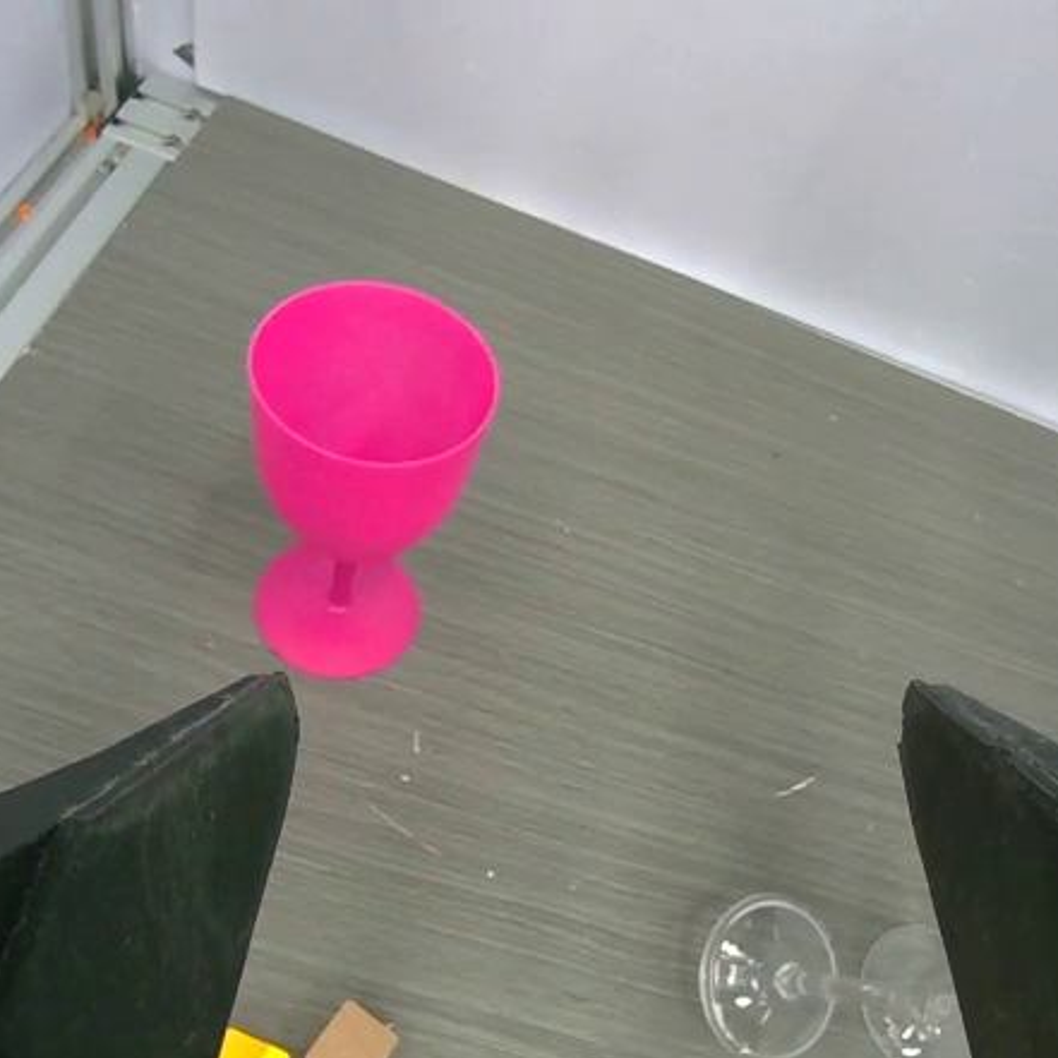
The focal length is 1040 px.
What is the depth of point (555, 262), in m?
0.65
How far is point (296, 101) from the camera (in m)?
0.65
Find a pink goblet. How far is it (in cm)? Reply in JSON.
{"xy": [370, 361], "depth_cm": 39.3}
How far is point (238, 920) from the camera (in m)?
0.13
